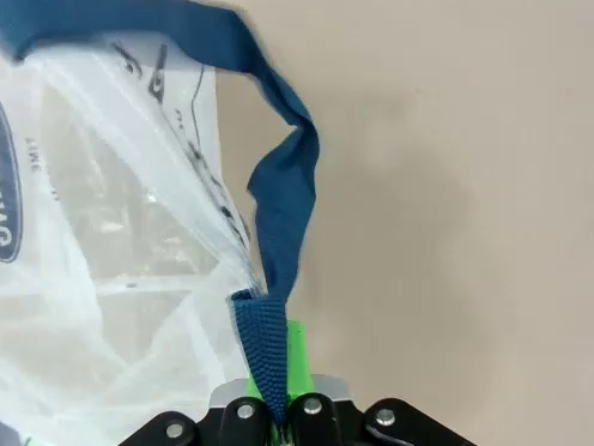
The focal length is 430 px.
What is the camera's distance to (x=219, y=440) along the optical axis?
0.087 m

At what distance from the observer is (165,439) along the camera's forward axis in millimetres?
87

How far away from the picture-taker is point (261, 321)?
114 millimetres

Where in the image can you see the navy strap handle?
[274, 209]

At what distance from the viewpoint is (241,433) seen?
90 millimetres

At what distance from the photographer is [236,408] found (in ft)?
0.328

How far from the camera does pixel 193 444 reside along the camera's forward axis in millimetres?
88
